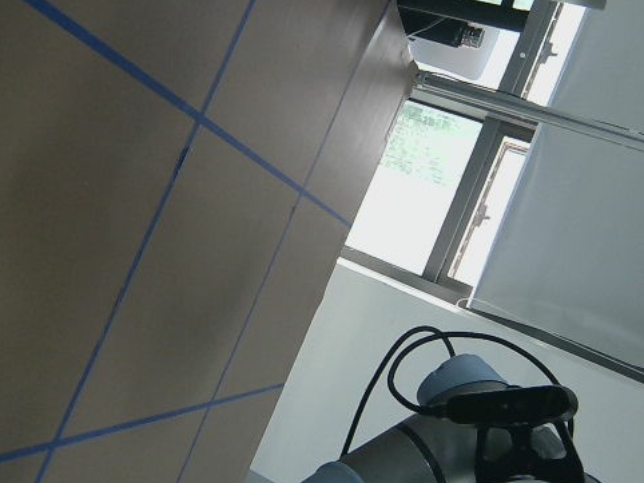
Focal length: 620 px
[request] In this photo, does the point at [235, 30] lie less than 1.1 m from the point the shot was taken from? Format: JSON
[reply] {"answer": true}
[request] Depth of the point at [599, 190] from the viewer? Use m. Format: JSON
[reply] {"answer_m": 2.244}
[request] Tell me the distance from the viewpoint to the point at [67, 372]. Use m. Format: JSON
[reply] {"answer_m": 0.644}
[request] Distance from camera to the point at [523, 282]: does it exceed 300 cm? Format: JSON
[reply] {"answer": false}
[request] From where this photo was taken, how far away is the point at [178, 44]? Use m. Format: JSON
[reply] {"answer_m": 0.573}
